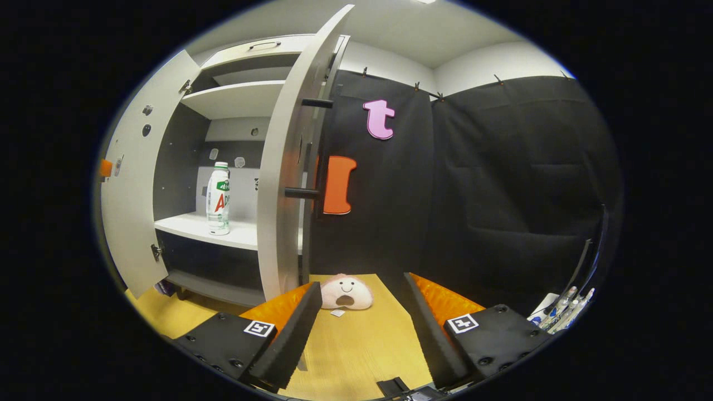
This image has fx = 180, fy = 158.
At what distance from the camera does point (469,96) appear? Answer in a sentence. -> Point (469,96) is at a depth of 76.0 centimeters.
depth of point (425,255)
Answer in a sentence. -> The distance from the camera to point (425,255) comes out to 104.6 centimeters.
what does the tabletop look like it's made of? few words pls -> Light wood or wood laminate
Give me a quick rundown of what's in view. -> A white cabinet with its doors open stands on the left, with a white bottle with a green label on one of its shelves. Black cloth covers the walls behind, with a pink letter t and an orange letter hanging up. A pale plush with a smiley face sits on the table ahead, near the gripper's two fingers.
Please report the distance between the lens and the pink plush toy near (346,292). Answer in a sentence. -> The distance from the camera to the pink plush toy near (346,292) comes out to 58.1 centimeters.
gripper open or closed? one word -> Open
